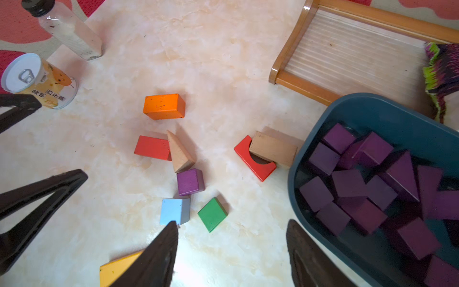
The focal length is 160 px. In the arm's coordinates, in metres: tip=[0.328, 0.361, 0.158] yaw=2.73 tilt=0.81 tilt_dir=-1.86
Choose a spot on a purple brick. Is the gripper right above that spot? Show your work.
Purple brick: at (316, 193)
Where the gripper would land: (243, 211)
Error right in the image ≈ 0.091 m
Error up in the image ≈ 0.022 m
Image right, in the arm's axes = (cos(yaw), sin(yaw)) = (cos(2.73), sin(2.73)) = (-0.916, 0.400)
Image up, in the arm's axes = (-sin(yaw), cos(yaw)) = (-0.400, -0.916)
Move = error right × image right + error up × image up = 0.091 × (-0.916, 0.400) + 0.022 × (-0.400, -0.916) = (-0.092, 0.016) m
Goal = tip + move = (0.328, 0.361) + (-0.092, 0.016) = (0.236, 0.377) m
Length of the move = √((-0.092)² + 0.016²) = 0.093 m
Lined up (within 0.02 m)? 0.093 ≥ 0.02, so no
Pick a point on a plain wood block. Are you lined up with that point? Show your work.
Plain wood block: at (273, 150)
Where the gripper would land: (243, 211)
Error right in the image ≈ 0.044 m
Error up in the image ≈ 0.075 m
Image right, in the arm's axes = (cos(yaw), sin(yaw)) = (cos(2.73), sin(2.73)) = (-0.916, 0.400)
Image up, in the arm's axes = (-sin(yaw), cos(yaw)) = (-0.400, -0.916)
Move = error right × image right + error up × image up = 0.044 × (-0.916, 0.400) + 0.075 × (-0.400, -0.916) = (-0.070, -0.051) m
Goal = tip + move = (0.328, 0.361) + (-0.070, -0.051) = (0.258, 0.310) m
Length of the move = √((-0.070)² + (-0.051)²) = 0.087 m
Lined up (within 0.02 m)? 0.087 ≥ 0.02, so no
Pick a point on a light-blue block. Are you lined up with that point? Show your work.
Light-blue block: at (174, 207)
Where the gripper would land: (243, 211)
Error right in the image ≈ -0.089 m
Error up in the image ≈ 0.005 m
Image right, in the arm's axes = (cos(yaw), sin(yaw)) = (cos(2.73), sin(2.73)) = (-0.916, 0.400)
Image up, in the arm's axes = (-sin(yaw), cos(yaw)) = (-0.400, -0.916)
Move = error right × image right + error up × image up = -0.089 × (-0.916, 0.400) + 0.005 × (-0.400, -0.916) = (0.080, -0.040) m
Goal = tip + move = (0.328, 0.361) + (0.080, -0.040) = (0.408, 0.321) m
Length of the move = √(0.080² + (-0.040)²) = 0.089 m
Lined up (within 0.02 m)? 0.089 ≥ 0.02, so no
